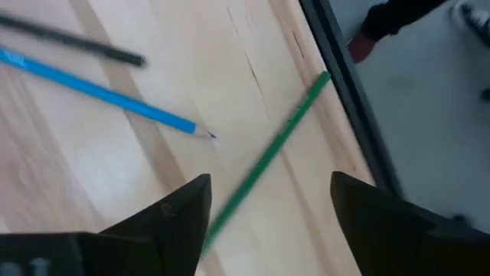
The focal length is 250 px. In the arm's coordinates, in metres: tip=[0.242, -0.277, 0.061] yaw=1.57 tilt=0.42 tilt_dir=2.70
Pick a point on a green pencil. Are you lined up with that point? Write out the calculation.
Green pencil: pixel (268, 157)
Spot straight below the gripper: (245, 170)
Error right in the image ≈ 0.016 m
Error up in the image ≈ 0.009 m
Image right, in the arm's axes = (cos(yaw), sin(yaw)) = (cos(1.57), sin(1.57)) = (0.001, 1.000)
Image up, in the arm's axes = (-sin(yaw), cos(yaw)) = (-1.000, 0.001)
Move = error right · image right + error up · image up = 0.016 · (0.001, 1.000) + 0.009 · (-1.000, 0.001) = (-0.009, 0.016) m
Target = tip + move = (0.242, -0.277) + (-0.009, 0.016) = (0.233, -0.261) m
Distance to move = √((-0.009)² + 0.016²) = 0.018 m
Lined up (within 0.02 m)? 0.018 < 0.02, so yes
